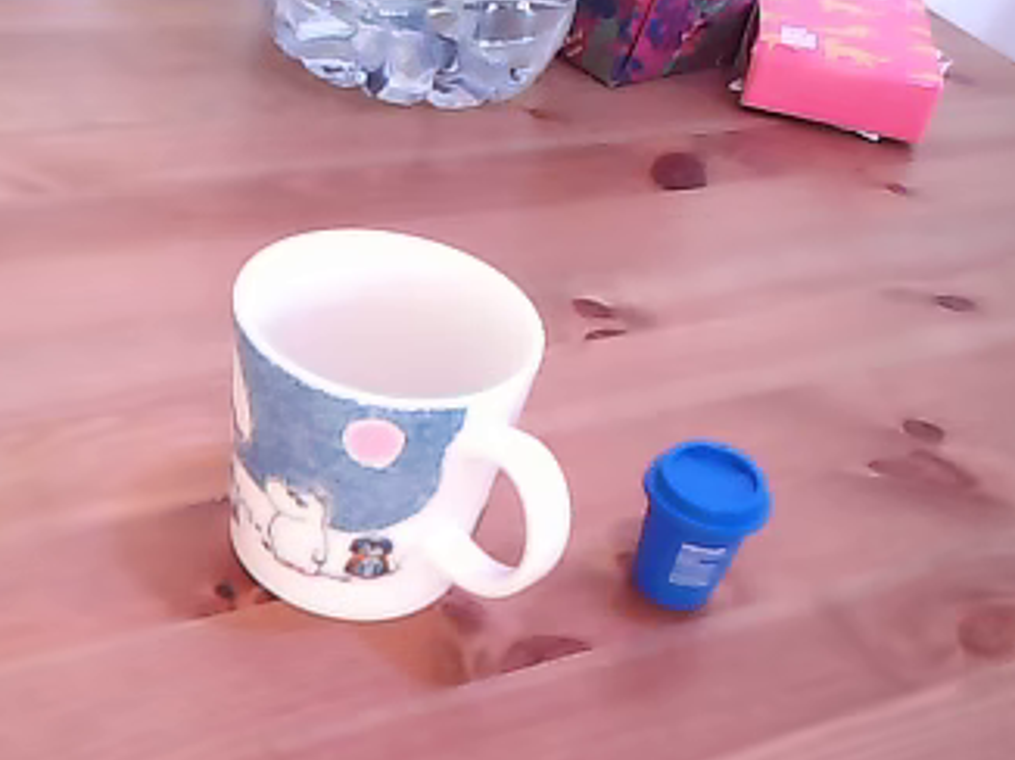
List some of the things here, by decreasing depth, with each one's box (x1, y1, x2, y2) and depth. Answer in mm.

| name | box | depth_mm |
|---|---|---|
| white mug | [230, 230, 570, 620] | 420 |
| small blue container | [632, 439, 772, 610] | 399 |

